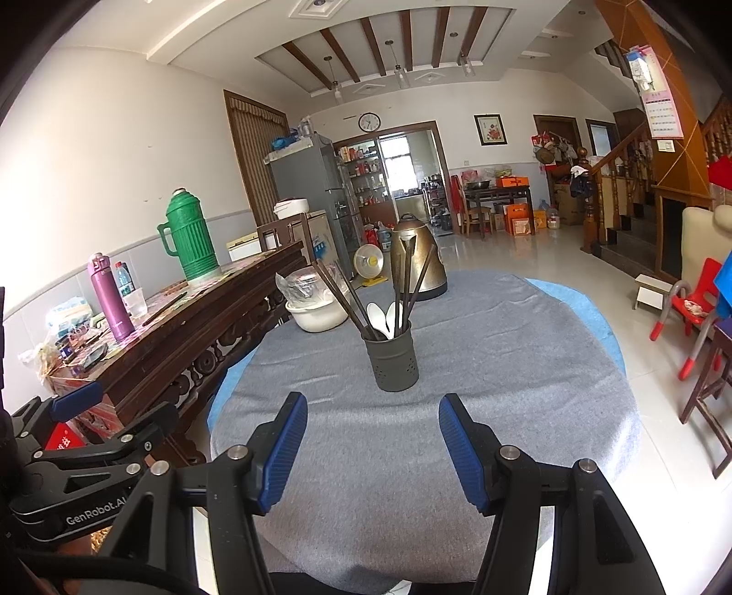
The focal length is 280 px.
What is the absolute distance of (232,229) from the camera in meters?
2.12

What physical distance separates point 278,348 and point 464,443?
0.66m

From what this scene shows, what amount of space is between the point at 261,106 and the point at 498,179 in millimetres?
3419

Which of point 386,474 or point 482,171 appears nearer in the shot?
point 386,474

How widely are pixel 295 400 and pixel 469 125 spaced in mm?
4995

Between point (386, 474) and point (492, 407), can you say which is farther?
point (492, 407)

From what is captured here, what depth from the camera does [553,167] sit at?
138.03 inches

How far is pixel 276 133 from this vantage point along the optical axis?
295.7 centimetres

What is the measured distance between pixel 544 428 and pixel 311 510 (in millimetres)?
307

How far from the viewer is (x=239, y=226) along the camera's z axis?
2.22 metres

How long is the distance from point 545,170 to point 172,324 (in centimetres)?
530.5

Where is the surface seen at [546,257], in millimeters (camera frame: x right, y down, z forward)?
(1900, -706, 2545)

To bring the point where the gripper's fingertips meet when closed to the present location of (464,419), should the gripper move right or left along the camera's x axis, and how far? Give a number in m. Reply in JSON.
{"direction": "right", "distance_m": 0.036}

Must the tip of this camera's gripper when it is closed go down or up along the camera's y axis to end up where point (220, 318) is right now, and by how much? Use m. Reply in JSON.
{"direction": "up", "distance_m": 0.047}

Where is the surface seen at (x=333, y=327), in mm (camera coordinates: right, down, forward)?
(-96, 13, 726)

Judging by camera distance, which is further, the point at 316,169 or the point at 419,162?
the point at 419,162

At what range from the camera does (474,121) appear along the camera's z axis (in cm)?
348.3

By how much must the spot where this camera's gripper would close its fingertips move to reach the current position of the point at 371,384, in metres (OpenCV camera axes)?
(0.001, 0.069, 0.351)

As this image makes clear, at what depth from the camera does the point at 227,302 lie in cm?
68.0

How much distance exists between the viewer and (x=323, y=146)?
2.72 meters

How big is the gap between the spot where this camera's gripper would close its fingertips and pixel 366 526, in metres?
0.22

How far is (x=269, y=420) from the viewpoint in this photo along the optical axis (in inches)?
17.36

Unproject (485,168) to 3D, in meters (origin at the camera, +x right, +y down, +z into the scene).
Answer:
(1.888, -2.530, 3.837)

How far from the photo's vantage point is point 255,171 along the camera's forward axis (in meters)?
2.49

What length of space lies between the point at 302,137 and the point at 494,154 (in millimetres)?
3090

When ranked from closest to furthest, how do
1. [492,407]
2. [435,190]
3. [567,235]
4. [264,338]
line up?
[492,407] < [264,338] < [567,235] < [435,190]

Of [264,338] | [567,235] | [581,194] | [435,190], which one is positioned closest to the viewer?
[264,338]
